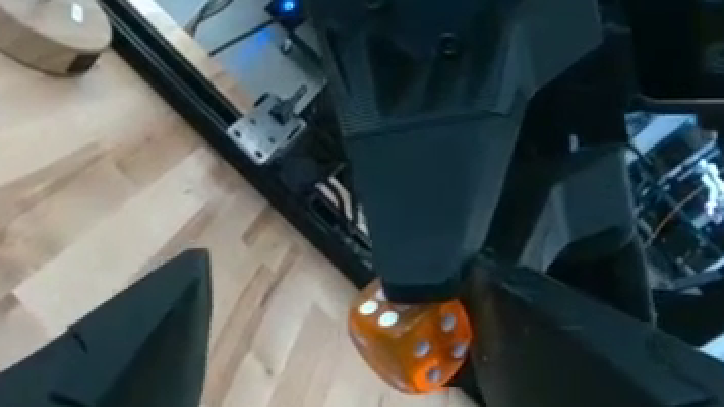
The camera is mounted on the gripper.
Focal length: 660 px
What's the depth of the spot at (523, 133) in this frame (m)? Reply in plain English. It's roughly 0.177 metres from the lens.
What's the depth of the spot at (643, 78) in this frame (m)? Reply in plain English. It's roughly 0.177 metres from the lens.
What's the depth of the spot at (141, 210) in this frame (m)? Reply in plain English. It's roughly 0.500 metres from the lens.
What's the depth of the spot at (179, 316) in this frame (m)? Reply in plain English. It's roughly 0.081 metres from the lens.
